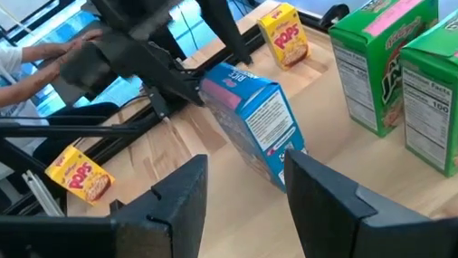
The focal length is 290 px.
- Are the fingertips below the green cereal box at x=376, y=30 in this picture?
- Yes.
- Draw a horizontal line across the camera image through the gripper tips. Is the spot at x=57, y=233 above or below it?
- Below.
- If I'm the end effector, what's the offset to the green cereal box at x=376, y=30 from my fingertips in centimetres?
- Right by 11.0 centimeters, up by 3.6 centimeters, forward by 13.1 centimeters.
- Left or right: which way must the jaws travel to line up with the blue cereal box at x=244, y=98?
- Right.
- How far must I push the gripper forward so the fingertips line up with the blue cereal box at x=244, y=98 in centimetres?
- 12.1 centimeters.
